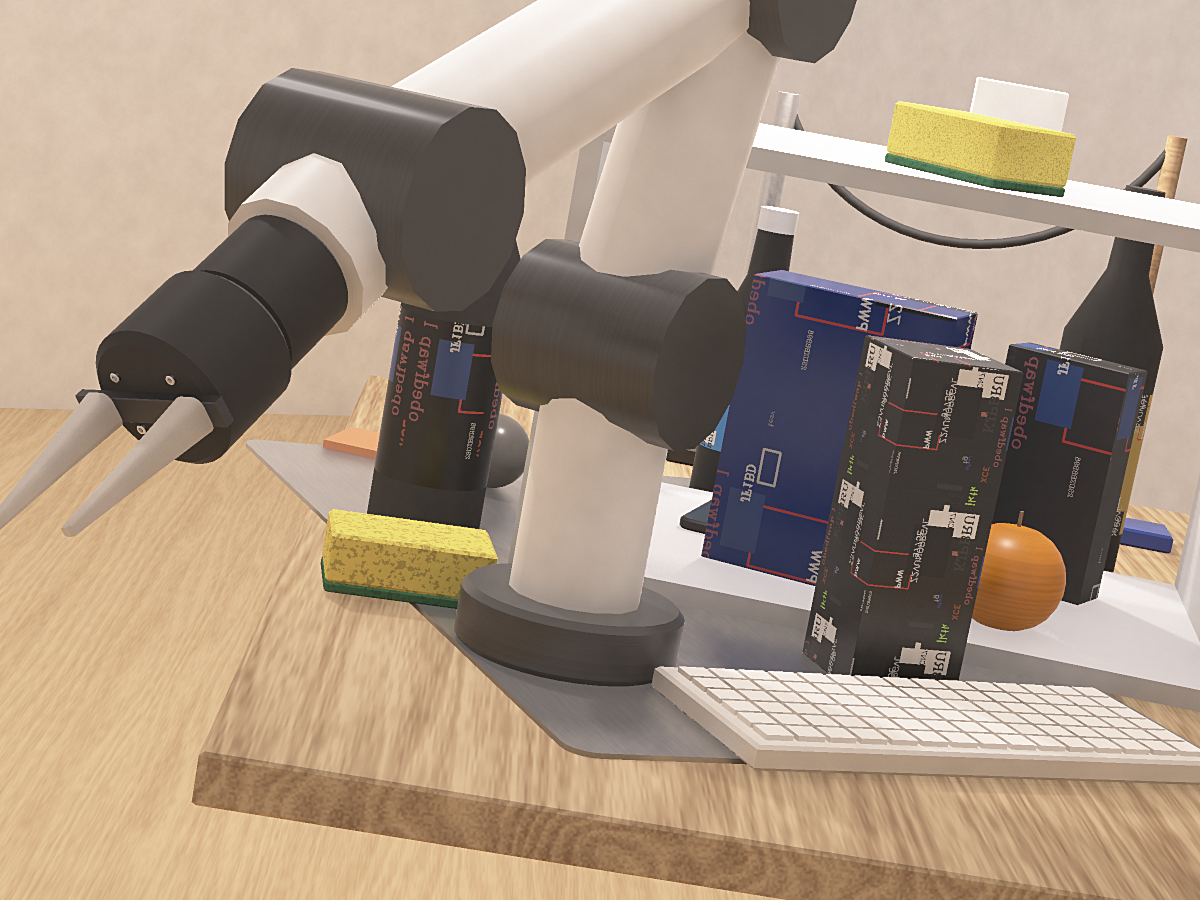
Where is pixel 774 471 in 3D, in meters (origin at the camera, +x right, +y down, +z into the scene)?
(0.116, 0.014, 1.641)

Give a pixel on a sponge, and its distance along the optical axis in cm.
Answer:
(400, 558), 146.5 cm

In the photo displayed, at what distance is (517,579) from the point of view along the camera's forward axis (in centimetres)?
140.2

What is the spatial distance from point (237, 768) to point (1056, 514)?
0.757 m

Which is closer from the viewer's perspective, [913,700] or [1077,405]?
[913,700]

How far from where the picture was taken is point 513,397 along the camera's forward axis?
4.603ft

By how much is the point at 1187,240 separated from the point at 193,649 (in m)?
2.220

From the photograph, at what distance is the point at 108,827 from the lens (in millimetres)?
2762

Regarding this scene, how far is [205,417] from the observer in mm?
1055

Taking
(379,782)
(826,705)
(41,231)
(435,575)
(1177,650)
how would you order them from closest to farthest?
1. (379,782)
2. (826,705)
3. (435,575)
4. (1177,650)
5. (41,231)

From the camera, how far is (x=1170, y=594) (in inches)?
71.54

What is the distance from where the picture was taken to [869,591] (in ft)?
4.736

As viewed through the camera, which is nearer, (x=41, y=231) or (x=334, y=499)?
(x=334, y=499)

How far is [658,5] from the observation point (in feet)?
4.247

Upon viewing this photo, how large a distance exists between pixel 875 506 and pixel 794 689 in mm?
135

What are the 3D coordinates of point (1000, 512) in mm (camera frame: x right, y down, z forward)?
(284, 44, 1749)

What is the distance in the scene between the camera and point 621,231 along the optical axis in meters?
1.362

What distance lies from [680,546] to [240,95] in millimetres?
3462
